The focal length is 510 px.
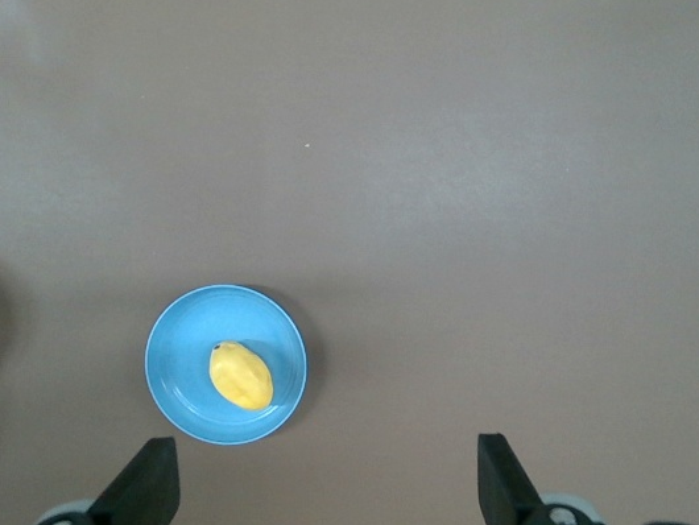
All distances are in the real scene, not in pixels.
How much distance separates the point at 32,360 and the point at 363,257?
444 millimetres

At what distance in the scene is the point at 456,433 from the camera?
0.633 m

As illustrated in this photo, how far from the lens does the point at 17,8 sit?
0.617m

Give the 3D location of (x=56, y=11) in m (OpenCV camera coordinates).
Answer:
(-0.353, -0.303, 0.614)

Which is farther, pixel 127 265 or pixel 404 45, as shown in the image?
pixel 127 265

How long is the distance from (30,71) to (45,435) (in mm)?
459

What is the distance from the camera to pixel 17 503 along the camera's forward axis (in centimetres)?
67.8

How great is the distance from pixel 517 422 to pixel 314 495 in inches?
10.73

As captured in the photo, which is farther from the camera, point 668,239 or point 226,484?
point 226,484

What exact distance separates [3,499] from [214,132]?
555 millimetres

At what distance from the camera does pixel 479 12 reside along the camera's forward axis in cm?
58.4

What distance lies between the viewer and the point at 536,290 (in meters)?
0.611

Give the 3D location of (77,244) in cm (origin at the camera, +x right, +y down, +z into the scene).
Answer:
(-33.9, -2.2, 64.1)

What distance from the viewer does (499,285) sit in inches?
24.13

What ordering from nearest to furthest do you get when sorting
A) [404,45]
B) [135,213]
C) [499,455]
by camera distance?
[499,455] → [404,45] → [135,213]

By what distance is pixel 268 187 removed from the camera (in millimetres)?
619

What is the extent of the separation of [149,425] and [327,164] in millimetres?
401

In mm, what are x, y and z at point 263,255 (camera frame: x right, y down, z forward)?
(-105, -9, 627)

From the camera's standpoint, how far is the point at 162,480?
5.52 inches

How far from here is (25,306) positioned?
653 mm

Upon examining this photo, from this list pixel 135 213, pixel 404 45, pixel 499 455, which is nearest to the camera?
pixel 499 455

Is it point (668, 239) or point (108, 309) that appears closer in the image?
point (668, 239)

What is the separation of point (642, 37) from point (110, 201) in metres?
0.664
